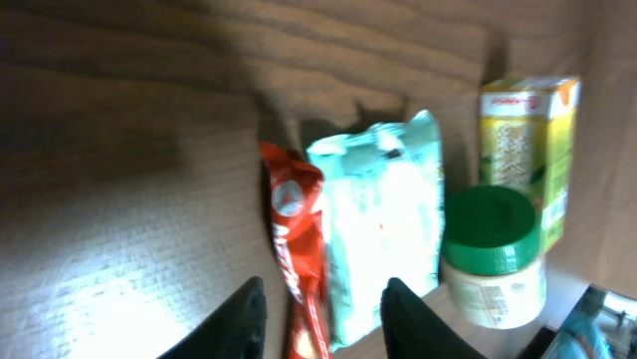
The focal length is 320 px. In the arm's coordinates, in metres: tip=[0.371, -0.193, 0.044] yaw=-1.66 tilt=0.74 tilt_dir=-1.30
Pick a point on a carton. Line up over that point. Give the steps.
Carton: pixel (528, 105)
Where the gripper would land: (230, 236)
Error right in the image ~ 0.205 m
Error up in the image ~ 0.057 m
Image right, in the arm's axes = (cos(yaw), sin(yaw)) = (cos(-1.66), sin(-1.66)) = (-0.089, -0.996)
Image up, in the arm's axes = (-sin(yaw), cos(yaw)) = (0.996, -0.089)
Move = error right * image right + error up * image up = 0.205 * (-0.089, -0.996) + 0.057 * (0.996, -0.089) = (0.039, -0.209) m
Target = tip + move = (0.371, -0.193) + (0.039, -0.209) = (0.410, -0.402) m
Length of the move = sqrt(0.039**2 + (-0.209)**2) = 0.213 m
Lined up already (within 0.02 m)? 0.213 >= 0.02, so no
